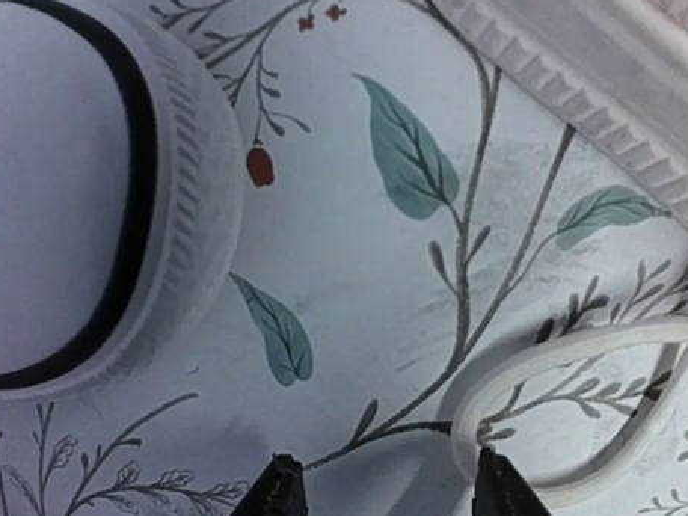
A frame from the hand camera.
**Point (444,329) is how far from the camera, in cm?**
Close to 10 cm.

**Report the depth value at point (513,376). [cm]**
I'd estimate 10 cm.

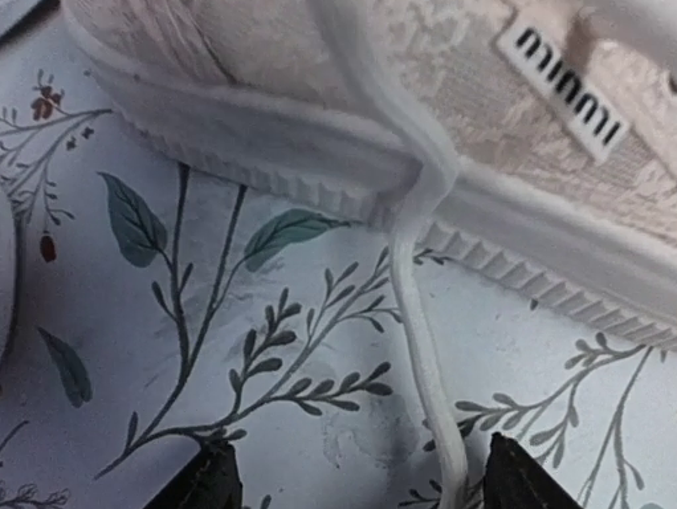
**Point (73,23) is how far from the camera, in cm?**
Close to 7 cm.

**Report the depth value at point (337,135). [cm]**
I'd estimate 7 cm.

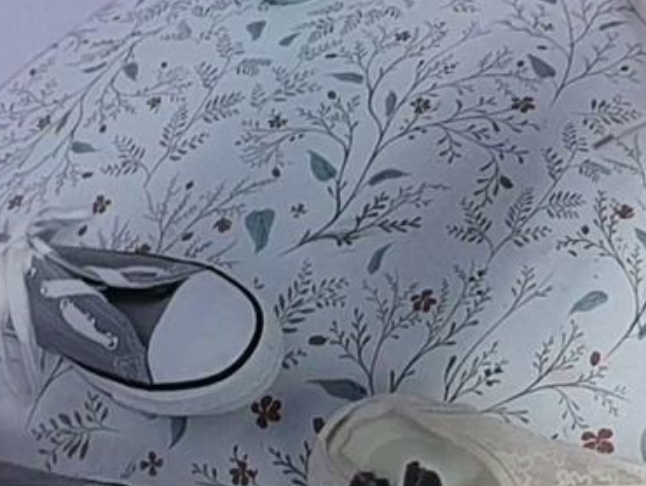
**Point (213,93) is how far from the camera, in cm?**
Close to 46 cm.

**Report the depth value at point (449,465). [cm]**
I'd estimate 21 cm.

